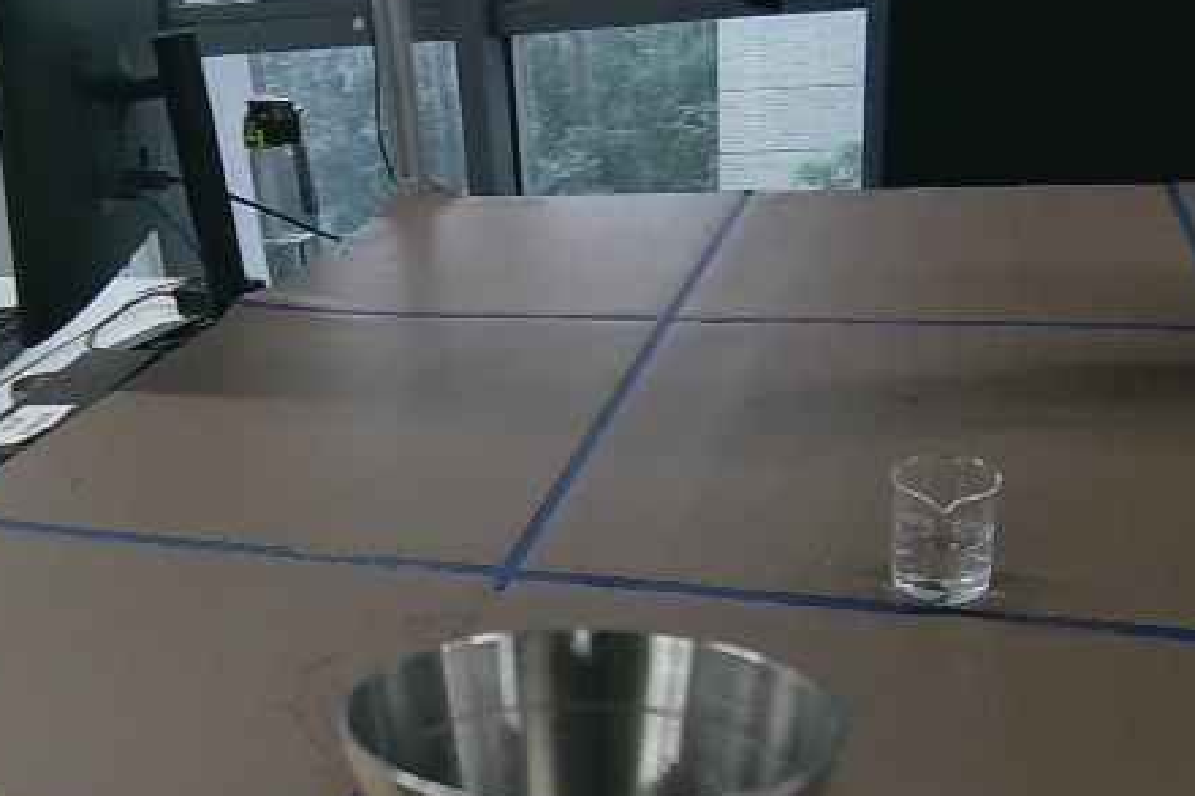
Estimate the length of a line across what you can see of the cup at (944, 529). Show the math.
Actual size ≈ 4.8 cm
Edge pixels: (891, 526), (996, 533)
Size in pixels = √((996 − 891)² + (533 − 526)²) = 105 px
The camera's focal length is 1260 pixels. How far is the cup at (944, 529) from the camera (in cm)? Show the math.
Depth = focal length × actual size / size in pixels = 1260 × 4.8 / 105 = 57.6 cm
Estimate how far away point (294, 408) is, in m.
0.923
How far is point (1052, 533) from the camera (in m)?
0.658
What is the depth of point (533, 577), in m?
0.672
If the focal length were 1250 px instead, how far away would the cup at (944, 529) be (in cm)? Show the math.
Depth = focal length × actual size / size in pixels = 1250 × 4.8 / 105 = 57.1 cm
